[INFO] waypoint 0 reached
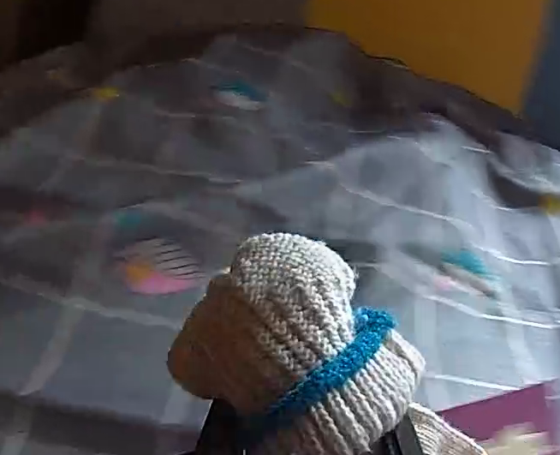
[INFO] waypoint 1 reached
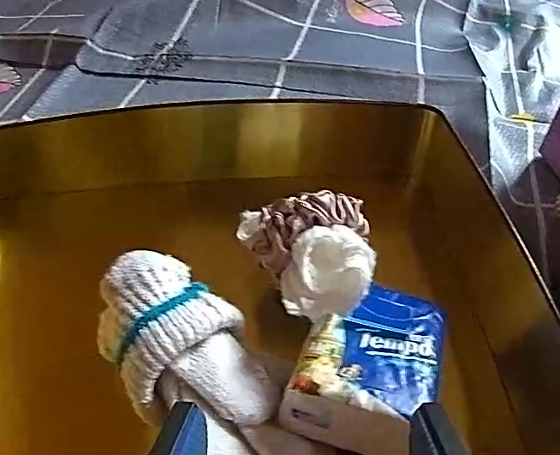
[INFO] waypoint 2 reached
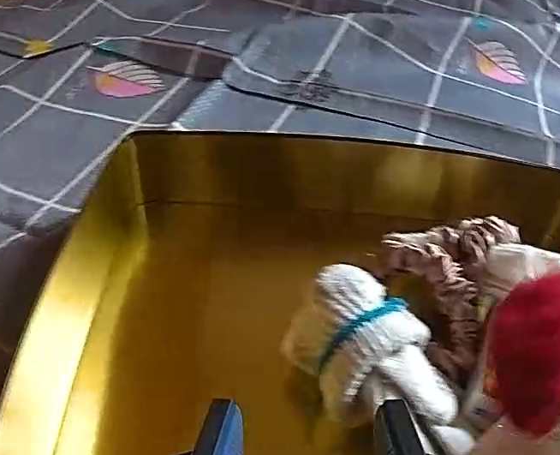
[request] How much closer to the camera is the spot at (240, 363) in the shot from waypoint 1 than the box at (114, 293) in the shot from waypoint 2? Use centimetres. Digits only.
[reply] 8.3
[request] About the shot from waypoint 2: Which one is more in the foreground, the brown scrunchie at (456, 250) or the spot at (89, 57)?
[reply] brown scrunchie at (456, 250)
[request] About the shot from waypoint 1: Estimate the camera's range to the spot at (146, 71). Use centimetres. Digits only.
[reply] 40.5
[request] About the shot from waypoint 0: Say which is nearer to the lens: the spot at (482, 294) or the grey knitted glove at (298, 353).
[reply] grey knitted glove at (298, 353)
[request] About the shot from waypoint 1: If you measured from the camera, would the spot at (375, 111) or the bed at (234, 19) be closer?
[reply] spot at (375, 111)
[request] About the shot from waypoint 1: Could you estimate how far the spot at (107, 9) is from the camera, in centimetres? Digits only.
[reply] 43.3
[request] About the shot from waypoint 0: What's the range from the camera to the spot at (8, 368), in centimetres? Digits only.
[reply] 34.7
